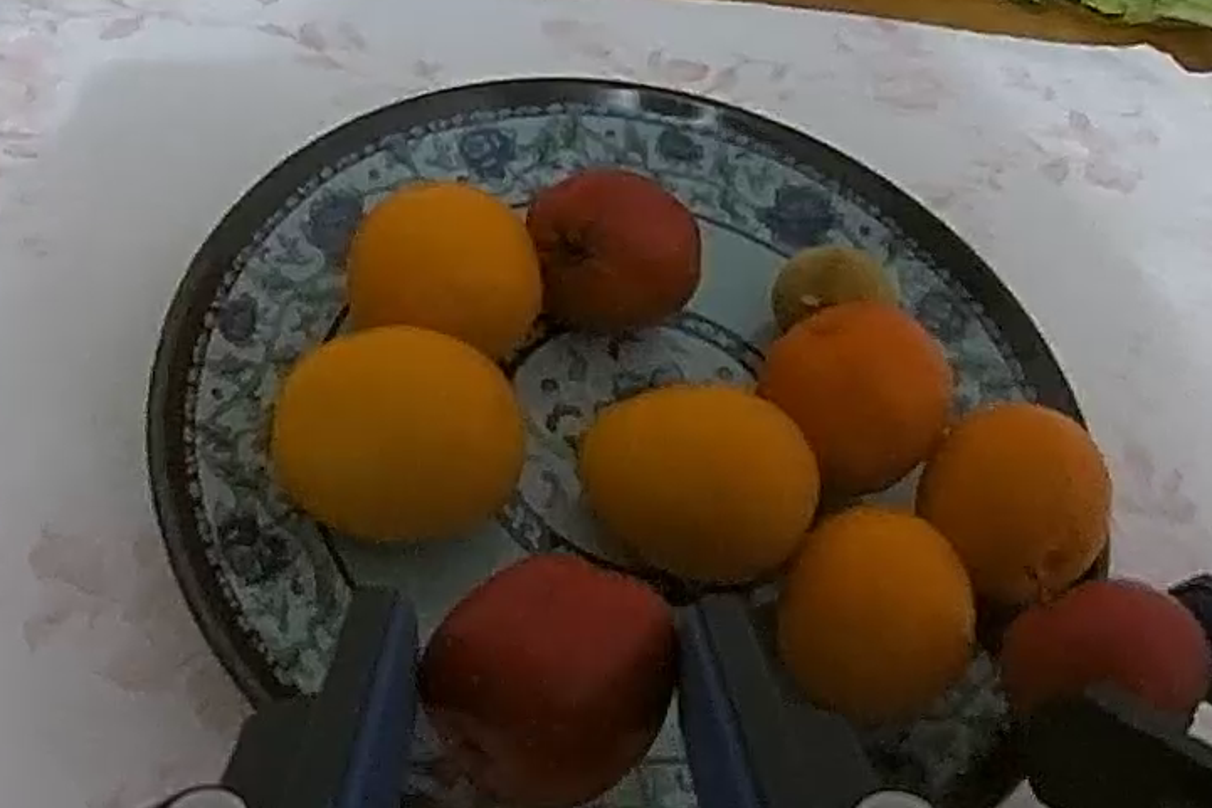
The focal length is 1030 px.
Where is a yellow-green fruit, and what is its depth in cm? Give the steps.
Location: (827, 274)
Edge pixels: (772, 295), (886, 268)
Apparent size = sqrt((886 - 772)**2 + (295 - 268)**2) = 117 px
Actual size ~ 2.4 cm
Depth = focal length * actual size / apparent size = 1030 * 2.4 / 117 = 21.1 cm
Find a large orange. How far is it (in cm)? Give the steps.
Location: (864, 380)
Edge pixels: (813, 314), (915, 468)
Apparent size = sqrt((915 - 813)**2 + (468 - 314)**2) = 185 px
Actual size ~ 3.2 cm
Depth = focal length * actual size / apparent size = 1030 * 3.2 / 185 = 17.8 cm
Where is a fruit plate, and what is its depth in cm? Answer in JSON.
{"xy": [266, 577], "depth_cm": 15.0}
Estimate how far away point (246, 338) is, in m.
0.176
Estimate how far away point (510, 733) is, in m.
0.112
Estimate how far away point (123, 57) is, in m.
0.247
